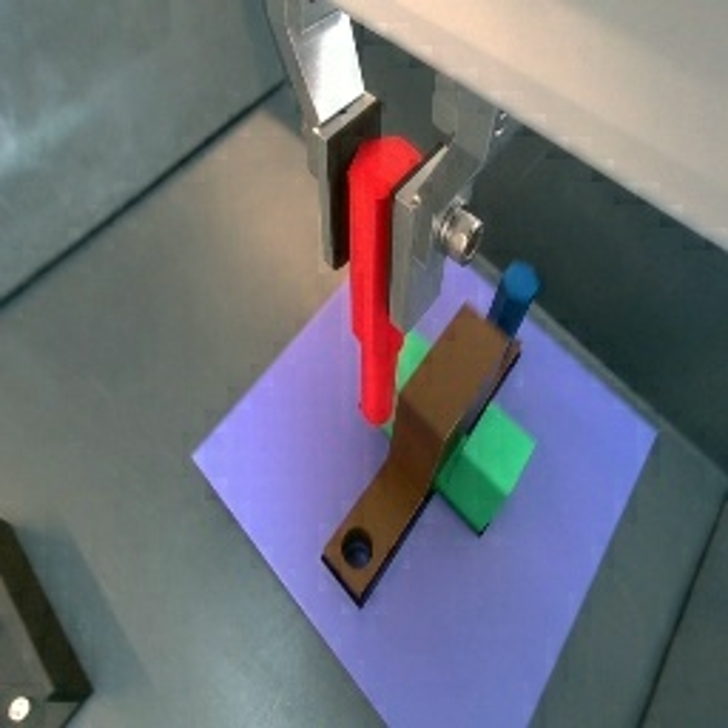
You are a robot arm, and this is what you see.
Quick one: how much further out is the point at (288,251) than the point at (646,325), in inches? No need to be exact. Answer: 3
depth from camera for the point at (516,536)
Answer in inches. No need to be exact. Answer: 11
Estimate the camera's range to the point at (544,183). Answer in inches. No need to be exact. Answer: 14
